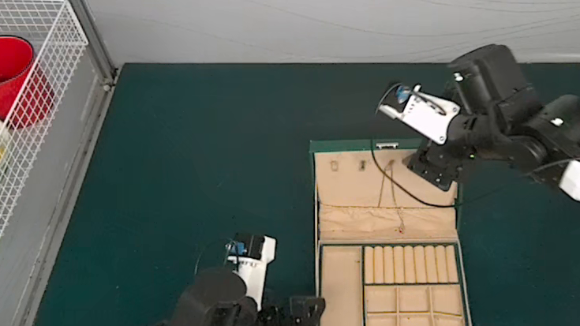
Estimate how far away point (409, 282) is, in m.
0.868
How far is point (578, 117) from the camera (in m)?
0.551
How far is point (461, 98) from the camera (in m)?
0.623
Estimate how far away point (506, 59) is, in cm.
59.4
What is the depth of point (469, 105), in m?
0.621
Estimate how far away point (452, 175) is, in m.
0.709
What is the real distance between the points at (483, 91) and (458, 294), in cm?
39.6
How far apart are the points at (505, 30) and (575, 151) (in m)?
0.720
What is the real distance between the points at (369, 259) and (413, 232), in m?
0.085
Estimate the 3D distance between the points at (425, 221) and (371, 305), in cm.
15.5
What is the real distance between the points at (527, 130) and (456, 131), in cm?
13.1
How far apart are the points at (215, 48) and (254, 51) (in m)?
0.084
